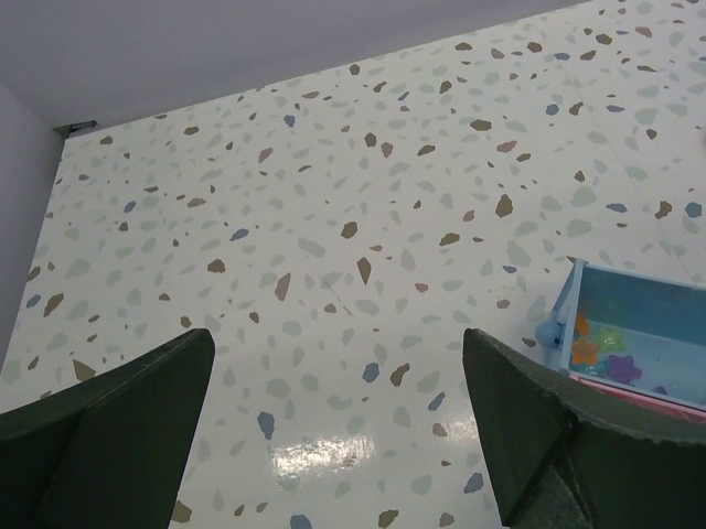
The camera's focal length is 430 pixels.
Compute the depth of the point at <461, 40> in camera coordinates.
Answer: around 19.7 in
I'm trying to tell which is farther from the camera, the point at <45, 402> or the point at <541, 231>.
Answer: the point at <541, 231>
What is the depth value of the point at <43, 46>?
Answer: around 18.9 in
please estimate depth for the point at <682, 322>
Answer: around 11.1 in
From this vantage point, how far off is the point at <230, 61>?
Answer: around 20.8 in
